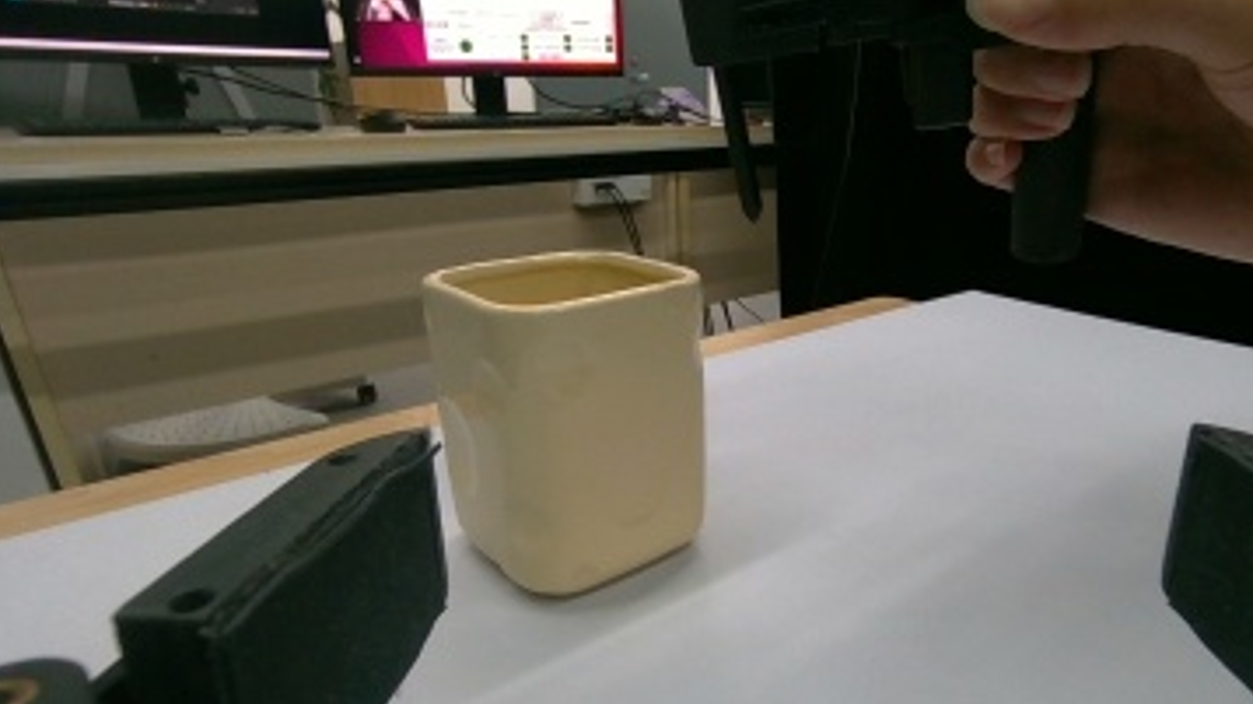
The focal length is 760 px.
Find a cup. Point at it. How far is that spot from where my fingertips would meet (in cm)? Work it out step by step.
Where the fingertips would meet: pixel (786, 460), depth ≈ 11.4 cm
Cup: pixel (565, 330), depth ≈ 23.4 cm
Ahead = object depth - fingertip depth = 23.4 - 11.4 = 12.0 cm
Right of the fingertips ≈ -5.8 cm
Down from the fingertips ≈ -3.2 cm
Straight-line distance = √(ahead² + right² + down²) = √(12.0² + (-5.8)² + (-3.2)²) = 13.7 cm
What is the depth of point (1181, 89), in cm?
22.7
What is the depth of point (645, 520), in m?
0.280
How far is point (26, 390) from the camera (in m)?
1.088
